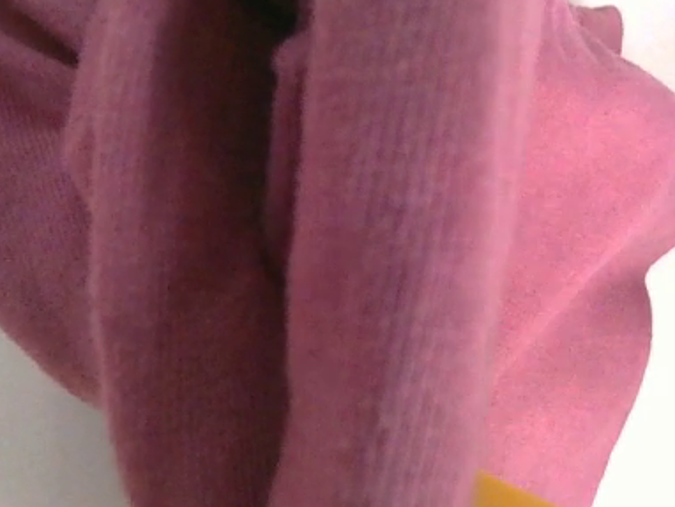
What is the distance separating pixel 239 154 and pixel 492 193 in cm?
2.5

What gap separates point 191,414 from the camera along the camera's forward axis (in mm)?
61

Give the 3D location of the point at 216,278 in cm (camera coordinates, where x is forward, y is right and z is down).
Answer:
(6.4, -1.1, 0.2)

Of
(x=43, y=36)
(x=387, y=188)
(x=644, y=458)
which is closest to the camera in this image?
(x=387, y=188)

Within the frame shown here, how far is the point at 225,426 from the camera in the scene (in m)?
0.062

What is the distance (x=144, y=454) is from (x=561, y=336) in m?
0.090

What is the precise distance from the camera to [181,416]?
0.200 ft

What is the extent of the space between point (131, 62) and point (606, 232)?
84mm

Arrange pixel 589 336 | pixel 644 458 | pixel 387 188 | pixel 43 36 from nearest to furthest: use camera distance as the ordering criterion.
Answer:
pixel 387 188 < pixel 43 36 < pixel 589 336 < pixel 644 458

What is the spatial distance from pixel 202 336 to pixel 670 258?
18.7 cm

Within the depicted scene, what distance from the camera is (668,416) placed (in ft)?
0.699

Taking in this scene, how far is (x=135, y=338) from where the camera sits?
0.200ft

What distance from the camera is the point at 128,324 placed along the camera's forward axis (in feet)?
0.200

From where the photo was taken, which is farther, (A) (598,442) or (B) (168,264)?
(A) (598,442)

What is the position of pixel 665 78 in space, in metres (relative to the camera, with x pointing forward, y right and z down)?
(0.209, 0.099, -0.053)

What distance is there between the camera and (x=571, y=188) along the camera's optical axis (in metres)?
0.108

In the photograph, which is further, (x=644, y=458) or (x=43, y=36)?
(x=644, y=458)

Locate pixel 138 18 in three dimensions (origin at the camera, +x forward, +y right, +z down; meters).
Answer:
(0.061, -0.018, -0.021)

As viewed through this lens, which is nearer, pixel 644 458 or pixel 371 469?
pixel 371 469

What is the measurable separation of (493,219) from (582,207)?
64 millimetres

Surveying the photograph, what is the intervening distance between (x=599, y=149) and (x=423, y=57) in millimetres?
70

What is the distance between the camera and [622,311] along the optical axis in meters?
0.140

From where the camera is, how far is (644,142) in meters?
0.117
